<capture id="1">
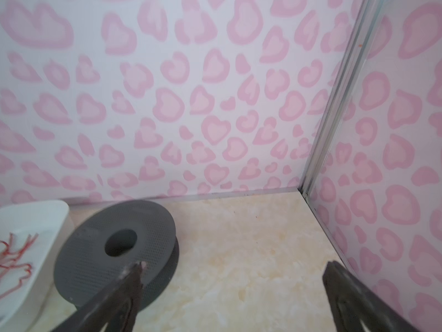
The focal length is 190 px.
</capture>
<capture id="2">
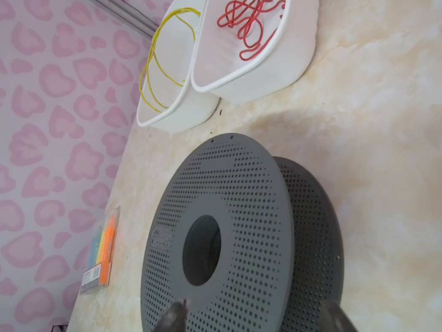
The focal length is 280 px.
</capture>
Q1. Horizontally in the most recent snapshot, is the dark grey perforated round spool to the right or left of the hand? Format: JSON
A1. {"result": "right"}

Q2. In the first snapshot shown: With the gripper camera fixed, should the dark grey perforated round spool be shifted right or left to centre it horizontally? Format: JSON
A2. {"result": "right"}

